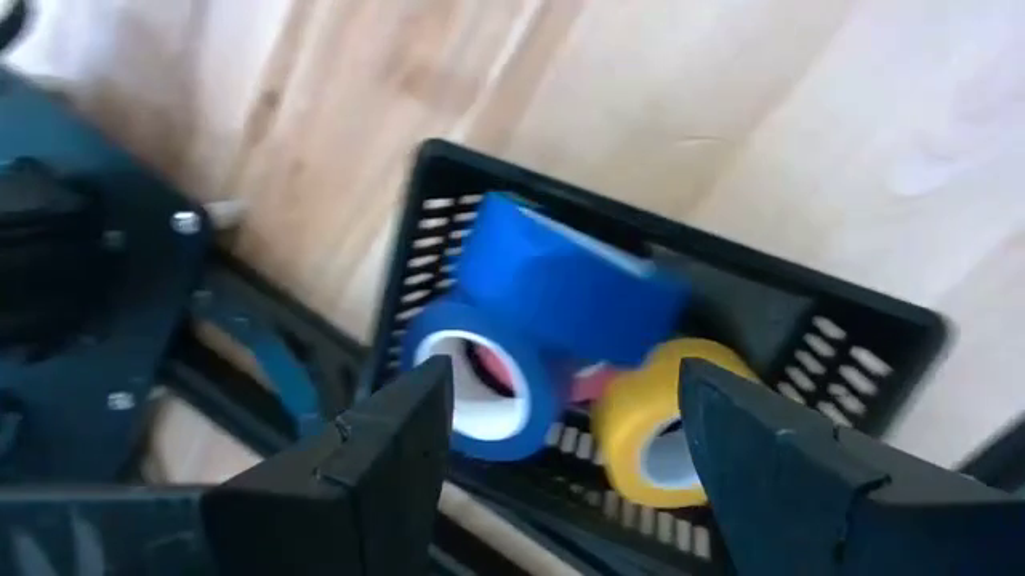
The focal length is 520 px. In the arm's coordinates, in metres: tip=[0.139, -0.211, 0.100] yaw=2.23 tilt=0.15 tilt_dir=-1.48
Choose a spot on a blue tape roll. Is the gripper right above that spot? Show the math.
Blue tape roll: pixel (588, 296)
Going straight down, the gripper lands at: (569, 334)
Gap right in the image ≈ 0.005 m
Gap up in the image ≈ 0.010 m
Image right, in the arm's axes = (cos(yaw), sin(yaw)) = (cos(2.23), sin(2.23)) = (-0.612, 0.790)
Image up, in the arm's axes = (-sin(yaw), cos(yaw)) = (-0.790, -0.612)
Move = gap right × image right + gap up × image up = 0.005 × (-0.612, 0.790) + 0.010 × (-0.790, -0.612) = (-0.011, -0.002) m
Goal = tip + move = (0.139, -0.211) + (-0.011, -0.002) = (0.128, -0.213) m
Length of the move = √((-0.011)² + (-0.002)²) = 0.011 m
Lined up (within 0.02 m)? 0.011 < 0.02, so yes
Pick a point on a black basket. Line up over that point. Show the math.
Black basket: pixel (838, 344)
Going straight down, the gripper lands at: (569, 334)
Gap right in the image ≈ 0.088 m
Gap up in the image ≈ -0.015 m
Image right, in the arm's axes = (cos(yaw), sin(yaw)) = (cos(2.23), sin(2.23)) = (-0.612, 0.790)
Image up, in the arm's axes = (-sin(yaw), cos(yaw)) = (-0.790, -0.612)
Move = gap right × image right + gap up × image up = 0.088 × (-0.612, 0.790) + (-0.015) × (-0.790, -0.612) = (-0.042, 0.079) m
Goal = tip + move = (0.139, -0.211) + (-0.042, 0.079) = (0.097, -0.132) m
Length of the move = √((-0.042)² + 0.079²) = 0.089 m
Lined up before moving (within 0.02 m)? 0.089 ≥ 0.02, so no
